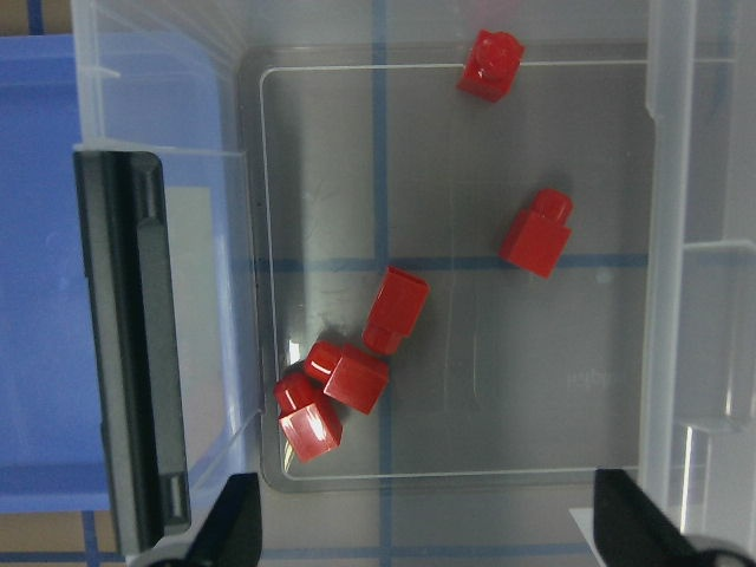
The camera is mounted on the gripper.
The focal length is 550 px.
> Given the gripper's current pointing direction, how far ahead of the fingertips is the blocks at (357, 379)?
226 millimeters
> can u tell if the blocks at (357, 379) is left or right of gripper
Left
